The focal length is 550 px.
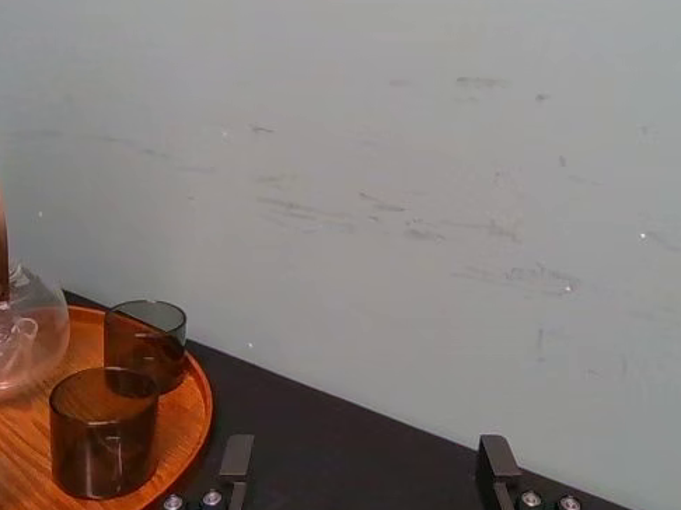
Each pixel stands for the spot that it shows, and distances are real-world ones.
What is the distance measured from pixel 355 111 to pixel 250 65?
0.11 metres

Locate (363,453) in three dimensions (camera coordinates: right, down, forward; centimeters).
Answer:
(1.8, 15.7, 42.9)

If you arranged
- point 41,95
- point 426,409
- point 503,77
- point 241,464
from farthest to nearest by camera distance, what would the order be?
point 41,95, point 426,409, point 503,77, point 241,464

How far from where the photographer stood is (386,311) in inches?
18.64

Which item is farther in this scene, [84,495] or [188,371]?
[188,371]

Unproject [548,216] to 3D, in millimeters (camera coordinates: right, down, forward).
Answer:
(152, -28, 402)

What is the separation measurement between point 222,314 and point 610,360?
35.2cm

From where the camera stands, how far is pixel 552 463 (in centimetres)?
43.4

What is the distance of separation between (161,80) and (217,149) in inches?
3.42

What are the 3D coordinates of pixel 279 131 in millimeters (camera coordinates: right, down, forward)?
(-53, -107, 484)

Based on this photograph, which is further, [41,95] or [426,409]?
[41,95]

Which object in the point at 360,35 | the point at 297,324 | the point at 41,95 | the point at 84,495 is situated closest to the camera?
the point at 84,495

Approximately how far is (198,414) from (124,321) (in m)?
0.10

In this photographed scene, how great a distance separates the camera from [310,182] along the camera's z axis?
1.578 ft

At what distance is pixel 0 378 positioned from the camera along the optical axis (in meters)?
0.39

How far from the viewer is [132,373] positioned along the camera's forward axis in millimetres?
376

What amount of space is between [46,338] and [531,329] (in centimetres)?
37.5

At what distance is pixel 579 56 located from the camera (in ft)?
1.23

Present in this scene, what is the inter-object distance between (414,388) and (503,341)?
0.09 meters

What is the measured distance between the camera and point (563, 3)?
373 millimetres

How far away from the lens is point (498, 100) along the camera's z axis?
0.40m

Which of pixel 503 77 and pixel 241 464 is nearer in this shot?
pixel 241 464

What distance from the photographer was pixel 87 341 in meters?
0.52
